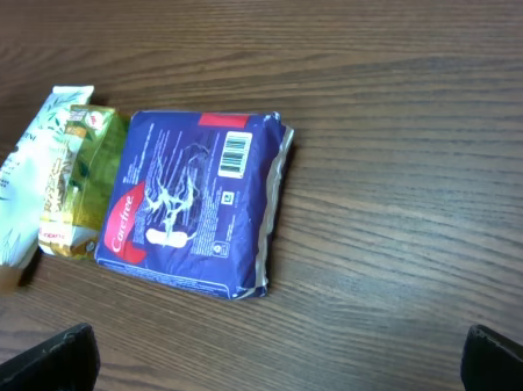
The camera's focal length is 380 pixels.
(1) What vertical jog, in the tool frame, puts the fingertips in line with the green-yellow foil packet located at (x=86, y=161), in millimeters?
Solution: down by 24 mm
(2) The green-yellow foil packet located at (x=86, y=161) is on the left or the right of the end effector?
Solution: left
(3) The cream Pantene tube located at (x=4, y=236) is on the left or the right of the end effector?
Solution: left
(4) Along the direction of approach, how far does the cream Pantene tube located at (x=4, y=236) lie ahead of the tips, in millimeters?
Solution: 202 mm
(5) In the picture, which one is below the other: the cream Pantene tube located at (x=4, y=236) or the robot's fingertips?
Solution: the robot's fingertips
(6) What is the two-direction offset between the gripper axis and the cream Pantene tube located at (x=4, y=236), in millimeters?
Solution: left by 232 mm, down by 82 mm
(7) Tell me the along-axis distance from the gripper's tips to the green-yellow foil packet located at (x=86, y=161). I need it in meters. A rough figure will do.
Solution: 0.23 m
